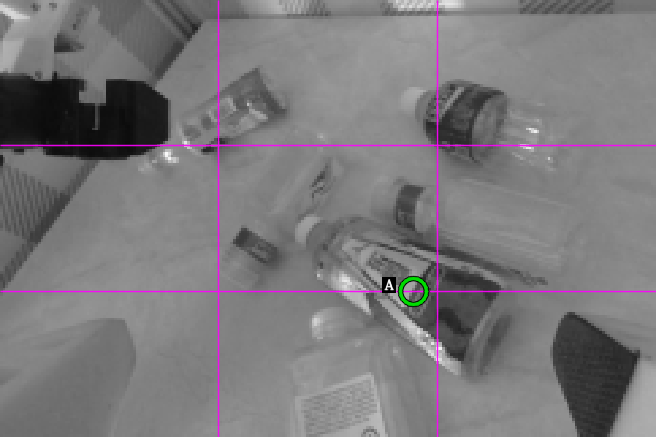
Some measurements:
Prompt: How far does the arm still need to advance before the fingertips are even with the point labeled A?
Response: 15.0 cm

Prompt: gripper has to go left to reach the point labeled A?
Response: No

